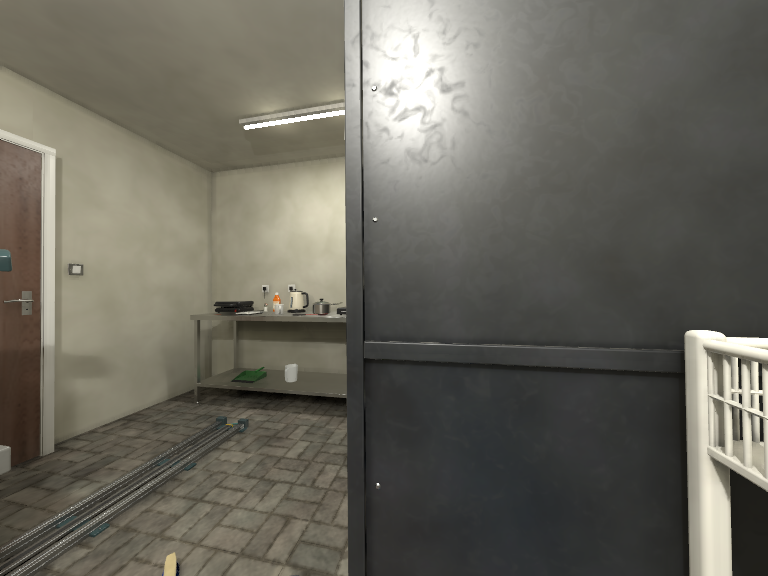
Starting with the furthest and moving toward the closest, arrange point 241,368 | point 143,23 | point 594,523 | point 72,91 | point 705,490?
point 241,368
point 72,91
point 143,23
point 594,523
point 705,490

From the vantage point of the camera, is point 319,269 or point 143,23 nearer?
point 143,23

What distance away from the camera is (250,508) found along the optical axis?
4.375 feet

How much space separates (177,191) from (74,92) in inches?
38.41

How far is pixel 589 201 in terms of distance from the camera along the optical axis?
0.386 m

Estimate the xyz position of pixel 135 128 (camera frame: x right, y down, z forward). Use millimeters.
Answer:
(-2169, -1392, 2371)

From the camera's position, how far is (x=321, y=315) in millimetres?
2373

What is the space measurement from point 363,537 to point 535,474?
0.291m

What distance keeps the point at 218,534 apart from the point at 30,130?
2.772 m

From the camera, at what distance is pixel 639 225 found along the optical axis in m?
0.373

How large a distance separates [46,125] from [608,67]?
10.440 feet

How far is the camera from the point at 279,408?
97.46 inches

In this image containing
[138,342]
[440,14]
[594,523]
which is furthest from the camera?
[138,342]

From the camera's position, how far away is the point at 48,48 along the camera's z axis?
1.591 meters

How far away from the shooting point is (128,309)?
2379 mm

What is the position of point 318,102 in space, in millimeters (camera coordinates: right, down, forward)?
(-498, -1411, 2066)

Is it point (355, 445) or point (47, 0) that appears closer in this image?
point (355, 445)

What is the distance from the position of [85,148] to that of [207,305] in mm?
1693

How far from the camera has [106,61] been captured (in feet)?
5.525

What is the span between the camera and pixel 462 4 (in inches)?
16.75

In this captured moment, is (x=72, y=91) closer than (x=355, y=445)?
No

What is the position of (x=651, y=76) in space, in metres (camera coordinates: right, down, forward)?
(0.366, -0.289, 0.371)

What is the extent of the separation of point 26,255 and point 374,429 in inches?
103.70
